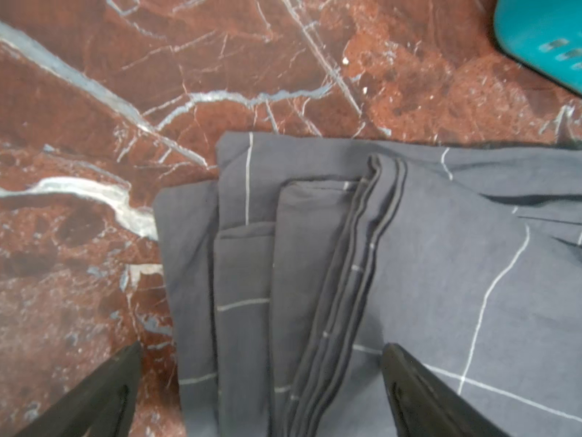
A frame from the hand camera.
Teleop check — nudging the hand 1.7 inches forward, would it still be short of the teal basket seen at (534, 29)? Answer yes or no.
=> yes
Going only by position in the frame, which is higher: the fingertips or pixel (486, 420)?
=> the fingertips
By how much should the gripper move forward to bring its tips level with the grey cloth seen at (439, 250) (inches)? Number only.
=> 0.9
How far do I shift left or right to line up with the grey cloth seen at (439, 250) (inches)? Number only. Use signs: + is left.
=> -2.9
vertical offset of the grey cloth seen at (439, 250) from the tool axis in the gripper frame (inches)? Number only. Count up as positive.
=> 1.2
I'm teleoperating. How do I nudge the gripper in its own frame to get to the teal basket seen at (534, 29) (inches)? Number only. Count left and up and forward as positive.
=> -5.0, 4.3, 2.9
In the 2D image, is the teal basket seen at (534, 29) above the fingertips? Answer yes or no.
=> yes
